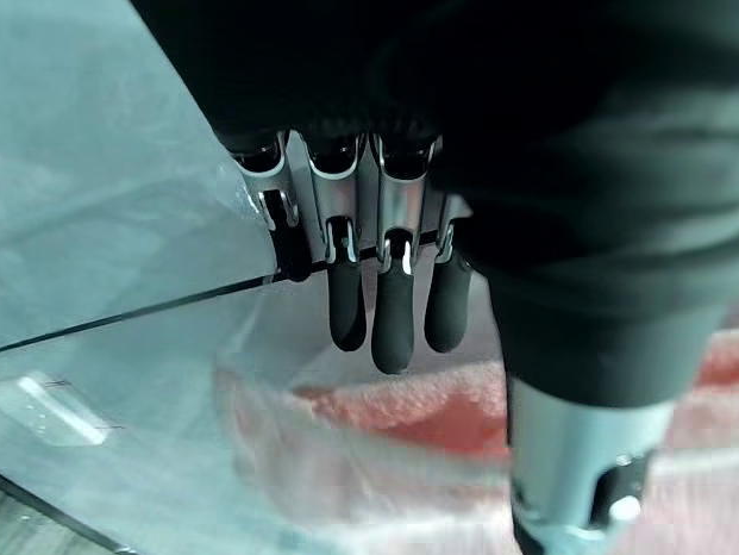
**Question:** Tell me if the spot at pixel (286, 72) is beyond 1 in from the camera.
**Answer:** Yep

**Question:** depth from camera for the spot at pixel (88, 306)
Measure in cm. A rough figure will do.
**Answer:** 28

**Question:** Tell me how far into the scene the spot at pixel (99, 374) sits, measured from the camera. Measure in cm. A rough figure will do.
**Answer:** 34

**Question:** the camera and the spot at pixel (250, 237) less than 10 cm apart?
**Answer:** Nope

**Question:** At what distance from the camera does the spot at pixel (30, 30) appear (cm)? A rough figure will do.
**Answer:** 17

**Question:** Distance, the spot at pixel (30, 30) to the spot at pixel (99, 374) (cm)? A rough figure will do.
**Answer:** 27

